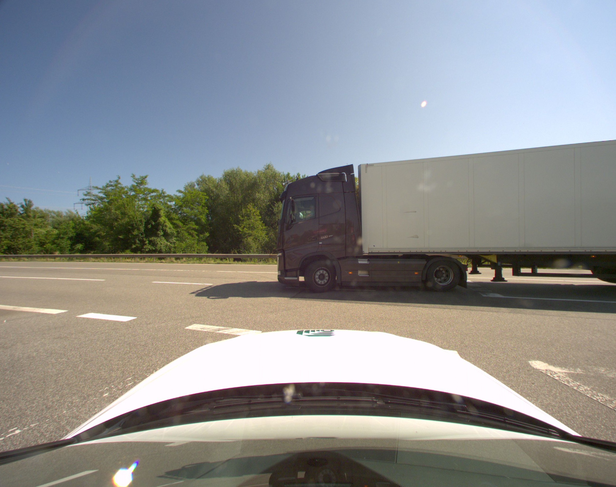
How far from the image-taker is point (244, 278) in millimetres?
10415

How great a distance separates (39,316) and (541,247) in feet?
40.9

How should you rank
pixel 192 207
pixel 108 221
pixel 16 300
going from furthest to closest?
1. pixel 192 207
2. pixel 108 221
3. pixel 16 300

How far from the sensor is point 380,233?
7.34 metres

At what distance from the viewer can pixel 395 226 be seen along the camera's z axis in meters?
7.38

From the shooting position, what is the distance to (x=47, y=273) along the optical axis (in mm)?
14029

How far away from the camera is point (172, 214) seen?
3026cm

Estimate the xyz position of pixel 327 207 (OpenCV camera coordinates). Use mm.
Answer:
(465, -1067, 7252)

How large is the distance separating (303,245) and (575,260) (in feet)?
25.1

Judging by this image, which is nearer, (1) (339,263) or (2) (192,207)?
(1) (339,263)

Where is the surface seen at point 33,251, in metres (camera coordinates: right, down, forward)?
(-35.26, 1.20, 29.14)

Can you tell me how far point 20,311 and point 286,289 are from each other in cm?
661

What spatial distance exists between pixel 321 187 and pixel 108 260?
84.2 ft

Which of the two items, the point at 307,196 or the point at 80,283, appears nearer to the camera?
the point at 307,196

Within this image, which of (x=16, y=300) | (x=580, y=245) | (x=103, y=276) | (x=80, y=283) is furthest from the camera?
(x=103, y=276)

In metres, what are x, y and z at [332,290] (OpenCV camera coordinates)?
(0.63, 1.50, 7.27)

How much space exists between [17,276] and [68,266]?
7302mm

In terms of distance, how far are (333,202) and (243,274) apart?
22.2 ft

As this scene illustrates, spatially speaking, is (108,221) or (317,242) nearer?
(317,242)

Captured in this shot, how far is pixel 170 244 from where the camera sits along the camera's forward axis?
1099 inches

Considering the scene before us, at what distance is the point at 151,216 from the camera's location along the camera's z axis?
26169 millimetres

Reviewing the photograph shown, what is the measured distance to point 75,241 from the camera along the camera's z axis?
1283 inches

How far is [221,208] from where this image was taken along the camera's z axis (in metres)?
33.7
